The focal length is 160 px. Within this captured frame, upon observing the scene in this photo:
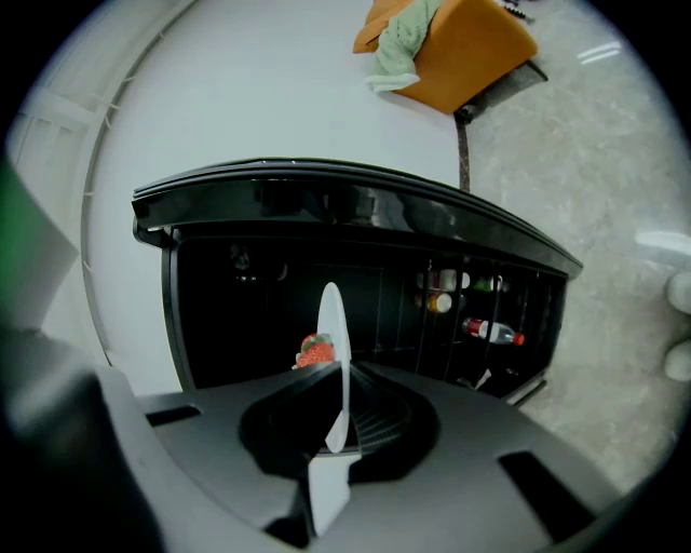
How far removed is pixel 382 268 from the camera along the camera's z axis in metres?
0.481

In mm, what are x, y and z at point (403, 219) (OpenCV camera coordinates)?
(48, -49, 130)

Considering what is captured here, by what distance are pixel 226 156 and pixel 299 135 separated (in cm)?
33.8

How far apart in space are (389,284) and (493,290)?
0.281 metres

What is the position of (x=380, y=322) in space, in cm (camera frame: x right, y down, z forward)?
(10.7, 14.2, 49.5)

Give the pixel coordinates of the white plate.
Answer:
(333, 325)

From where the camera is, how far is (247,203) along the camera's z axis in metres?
0.112

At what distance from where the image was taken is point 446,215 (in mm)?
131

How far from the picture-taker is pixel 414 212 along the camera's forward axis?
0.128 meters

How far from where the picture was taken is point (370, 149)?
0.627 metres

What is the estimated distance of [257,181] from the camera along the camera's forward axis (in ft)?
0.345

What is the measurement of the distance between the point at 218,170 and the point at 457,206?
0.686ft

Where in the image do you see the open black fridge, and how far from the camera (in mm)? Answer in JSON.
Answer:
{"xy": [271, 293], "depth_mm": 460}

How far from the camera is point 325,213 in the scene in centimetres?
12.3

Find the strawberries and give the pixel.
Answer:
[315, 351]

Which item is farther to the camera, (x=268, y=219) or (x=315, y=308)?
(x=315, y=308)

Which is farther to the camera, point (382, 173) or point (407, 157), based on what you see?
point (407, 157)

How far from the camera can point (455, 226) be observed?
13.7 centimetres

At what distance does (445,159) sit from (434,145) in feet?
0.316

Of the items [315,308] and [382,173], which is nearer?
[382,173]
